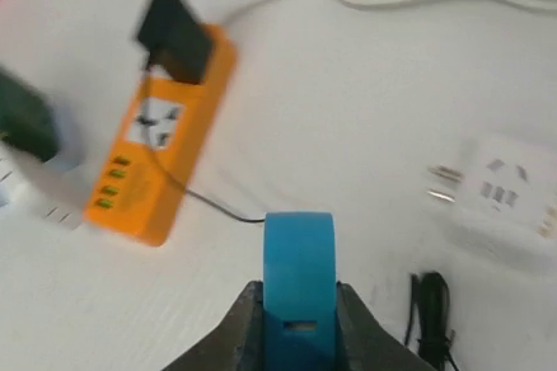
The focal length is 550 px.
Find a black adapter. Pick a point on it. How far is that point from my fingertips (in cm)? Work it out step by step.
Where the fingertips would meet: at (304, 293), depth: about 14.9 cm
Black adapter: at (174, 34), depth: about 33.1 cm
Forward = object depth - fingertip depth = 33.1 - 14.9 = 18.2 cm
Right of the fingertips: about -8.0 cm
Down from the fingertips: about -13.4 cm
Total distance = sqrt(forward^2 + right^2 + down^2) = sqrt(18.2^2 + (-8.0)^2 + (-13.4)^2) = 24.0 cm
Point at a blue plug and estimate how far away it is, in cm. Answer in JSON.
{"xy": [299, 253], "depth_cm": 12.5}
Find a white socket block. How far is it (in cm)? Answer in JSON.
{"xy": [510, 187], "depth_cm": 27.7}
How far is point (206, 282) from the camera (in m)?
0.36
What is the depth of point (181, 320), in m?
0.36
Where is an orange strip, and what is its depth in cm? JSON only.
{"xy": [155, 165], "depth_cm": 36.1}
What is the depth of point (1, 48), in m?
0.47
